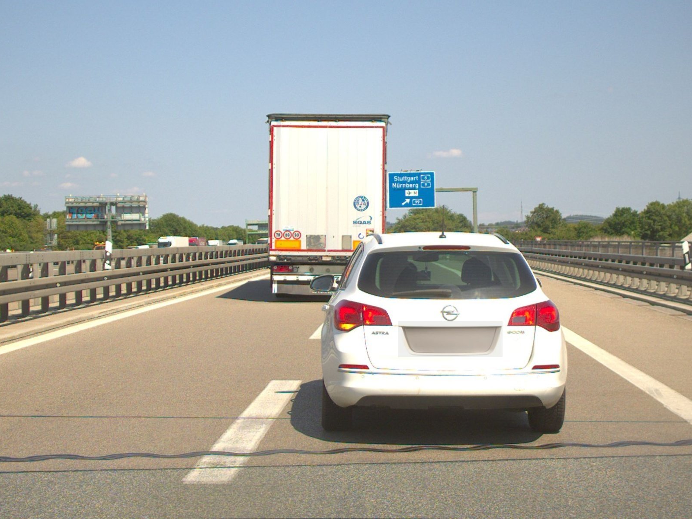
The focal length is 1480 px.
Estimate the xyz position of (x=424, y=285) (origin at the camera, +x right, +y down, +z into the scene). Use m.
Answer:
(0.50, 0.16, 9.56)

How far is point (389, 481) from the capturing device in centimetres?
886

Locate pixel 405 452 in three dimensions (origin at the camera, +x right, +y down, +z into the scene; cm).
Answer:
(41, 131, 1012)

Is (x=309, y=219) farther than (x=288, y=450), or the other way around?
(x=309, y=219)

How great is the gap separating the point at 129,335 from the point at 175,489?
12748mm

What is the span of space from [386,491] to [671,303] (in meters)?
22.6

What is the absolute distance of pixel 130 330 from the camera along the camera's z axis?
21957 millimetres

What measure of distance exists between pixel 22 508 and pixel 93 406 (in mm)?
4569

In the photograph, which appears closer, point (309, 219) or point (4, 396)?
point (4, 396)

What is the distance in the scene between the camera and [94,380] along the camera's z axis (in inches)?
580

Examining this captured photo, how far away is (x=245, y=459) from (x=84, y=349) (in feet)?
29.6

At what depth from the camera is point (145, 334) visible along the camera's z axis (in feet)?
69.3

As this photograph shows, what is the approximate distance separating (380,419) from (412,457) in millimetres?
337

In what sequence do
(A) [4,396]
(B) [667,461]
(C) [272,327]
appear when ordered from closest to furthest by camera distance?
(B) [667,461]
(A) [4,396]
(C) [272,327]

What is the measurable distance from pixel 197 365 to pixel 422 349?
741cm

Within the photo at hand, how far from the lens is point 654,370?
16.1 m

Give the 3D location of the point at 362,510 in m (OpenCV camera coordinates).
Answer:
(0.09, 1.34, 7.98)

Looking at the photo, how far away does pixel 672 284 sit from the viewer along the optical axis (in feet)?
114

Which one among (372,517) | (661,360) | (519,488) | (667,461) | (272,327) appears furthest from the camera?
(272,327)

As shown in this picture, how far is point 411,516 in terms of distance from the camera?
25.8 ft

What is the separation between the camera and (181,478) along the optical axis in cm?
910

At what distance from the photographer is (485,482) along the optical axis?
8.98 metres

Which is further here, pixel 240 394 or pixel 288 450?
pixel 240 394
